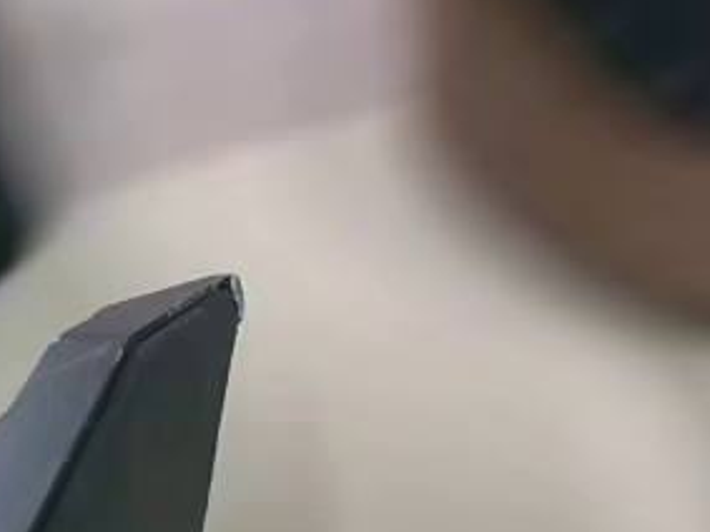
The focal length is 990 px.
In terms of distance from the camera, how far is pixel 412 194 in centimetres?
22.3

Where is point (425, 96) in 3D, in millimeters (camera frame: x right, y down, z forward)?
(18, -42, 246)

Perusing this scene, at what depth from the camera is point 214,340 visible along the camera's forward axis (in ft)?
0.313

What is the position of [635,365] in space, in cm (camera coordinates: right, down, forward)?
(5.2, 1.8, 17.8)

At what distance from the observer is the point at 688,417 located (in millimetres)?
169

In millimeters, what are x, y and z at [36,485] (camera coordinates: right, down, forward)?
(-20, 14, 67)

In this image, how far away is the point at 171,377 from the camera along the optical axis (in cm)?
8.4

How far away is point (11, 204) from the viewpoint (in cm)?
21.5

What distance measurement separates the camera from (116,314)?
0.286ft

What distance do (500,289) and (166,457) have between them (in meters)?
0.123

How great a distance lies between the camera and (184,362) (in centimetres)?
8.8

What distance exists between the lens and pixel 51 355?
0.263ft

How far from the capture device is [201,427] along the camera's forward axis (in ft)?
0.301
